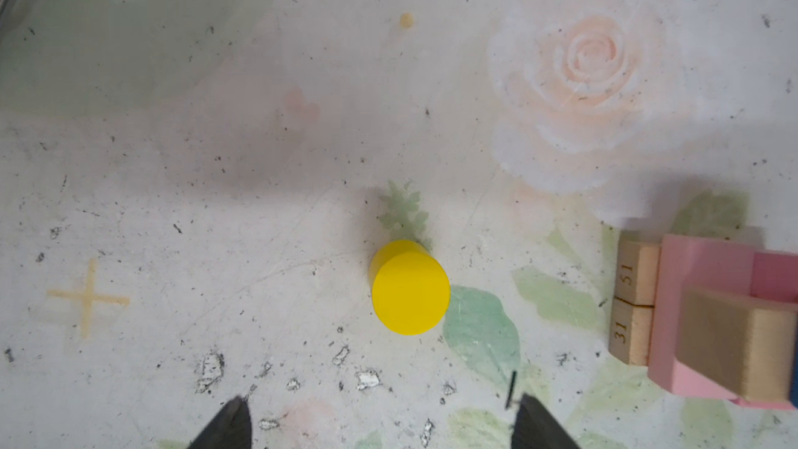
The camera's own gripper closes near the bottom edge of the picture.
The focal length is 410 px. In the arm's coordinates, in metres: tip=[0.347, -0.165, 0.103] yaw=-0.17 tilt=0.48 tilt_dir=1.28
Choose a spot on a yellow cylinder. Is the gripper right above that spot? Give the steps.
Yellow cylinder: pixel (408, 277)
Spot straight below the gripper: (367, 315)
Offset right in the picture: about 0.015 m
Offset up in the picture: about 0.021 m
Picture right, in the arm's axes = (cos(yaw), sin(yaw)) = (cos(-0.17), sin(-0.17)) = (0.986, -0.169)
Picture up, in the arm's axes = (-sin(yaw), cos(yaw)) = (0.169, 0.986)
Move = offset right * picture right + offset up * picture up = 0.015 * (0.986, -0.169) + 0.021 * (0.169, 0.986) = (0.018, 0.018) m
New position = tip + move = (0.347, -0.165) + (0.018, 0.018) = (0.365, -0.147) m
Length of the move = sqrt(0.018^2 + 0.018^2) = 0.025 m
Lined up (within 0.02 m)? 0.025 >= 0.02, so no
